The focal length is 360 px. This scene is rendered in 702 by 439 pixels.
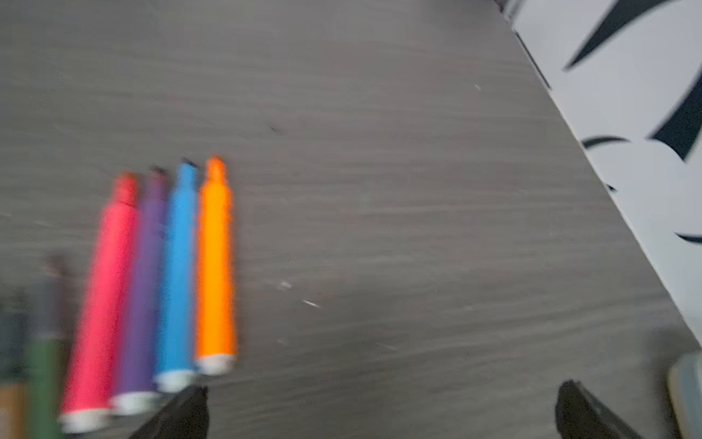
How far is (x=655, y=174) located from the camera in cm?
34.1

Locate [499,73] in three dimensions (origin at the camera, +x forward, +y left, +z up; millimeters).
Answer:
(384, -167, 153)

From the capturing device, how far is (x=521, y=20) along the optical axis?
0.515 metres

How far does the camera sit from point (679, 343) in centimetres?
24.7

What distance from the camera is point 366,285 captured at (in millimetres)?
228

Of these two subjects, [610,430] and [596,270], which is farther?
[596,270]

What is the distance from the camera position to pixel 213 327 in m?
0.187

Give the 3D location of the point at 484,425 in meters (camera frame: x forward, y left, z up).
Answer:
(0.199, -0.074, -0.105)

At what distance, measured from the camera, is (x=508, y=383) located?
21.2 cm

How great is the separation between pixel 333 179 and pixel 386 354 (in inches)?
4.67

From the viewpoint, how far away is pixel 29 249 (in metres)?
0.208

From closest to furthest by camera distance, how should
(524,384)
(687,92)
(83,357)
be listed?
(83,357) < (524,384) < (687,92)

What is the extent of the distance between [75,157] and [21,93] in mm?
65

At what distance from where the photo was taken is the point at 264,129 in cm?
27.9

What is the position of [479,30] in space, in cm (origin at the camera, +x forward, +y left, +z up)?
(42.7, -16.1, 22.3)

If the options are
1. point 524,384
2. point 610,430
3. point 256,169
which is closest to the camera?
point 610,430

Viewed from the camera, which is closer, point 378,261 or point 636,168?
point 378,261

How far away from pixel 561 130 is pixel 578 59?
0.469 feet

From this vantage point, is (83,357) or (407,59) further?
(407,59)

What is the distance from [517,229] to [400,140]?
0.117 m

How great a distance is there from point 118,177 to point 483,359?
245 mm

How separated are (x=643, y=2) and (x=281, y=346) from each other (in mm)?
469

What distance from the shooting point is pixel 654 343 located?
24.3cm
